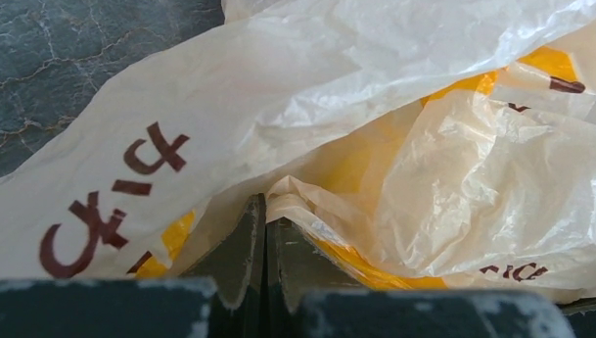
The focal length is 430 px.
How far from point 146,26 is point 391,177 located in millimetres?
102

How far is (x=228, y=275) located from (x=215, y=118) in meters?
0.04

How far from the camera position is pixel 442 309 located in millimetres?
33

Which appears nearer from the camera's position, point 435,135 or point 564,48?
point 435,135

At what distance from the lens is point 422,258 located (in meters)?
0.13

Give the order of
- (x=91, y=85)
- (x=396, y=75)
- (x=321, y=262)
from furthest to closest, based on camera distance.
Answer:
(x=91, y=85) → (x=396, y=75) → (x=321, y=262)

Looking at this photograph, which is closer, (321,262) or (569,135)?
(321,262)

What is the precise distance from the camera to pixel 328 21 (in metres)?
0.12

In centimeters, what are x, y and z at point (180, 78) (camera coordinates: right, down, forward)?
(-3.1, -2.4, 10.9)

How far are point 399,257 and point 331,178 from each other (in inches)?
1.31

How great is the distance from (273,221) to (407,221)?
0.131 feet

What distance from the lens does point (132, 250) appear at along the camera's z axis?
0.09m

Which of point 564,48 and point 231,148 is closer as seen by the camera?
point 231,148

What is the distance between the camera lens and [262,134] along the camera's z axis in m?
0.10

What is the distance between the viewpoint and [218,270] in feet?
0.27

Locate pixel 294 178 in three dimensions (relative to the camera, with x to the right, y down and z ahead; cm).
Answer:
(-0.1, 0.3, 13.6)

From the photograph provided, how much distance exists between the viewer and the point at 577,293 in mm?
153

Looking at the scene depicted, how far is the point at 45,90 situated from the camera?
128 mm

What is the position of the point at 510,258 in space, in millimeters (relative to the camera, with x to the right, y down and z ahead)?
(66, 28, 136)

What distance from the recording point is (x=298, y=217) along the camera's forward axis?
4.99 inches

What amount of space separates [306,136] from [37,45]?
0.09 meters

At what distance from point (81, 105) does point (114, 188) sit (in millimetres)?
62

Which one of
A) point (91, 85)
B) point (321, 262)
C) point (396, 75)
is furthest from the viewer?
point (91, 85)
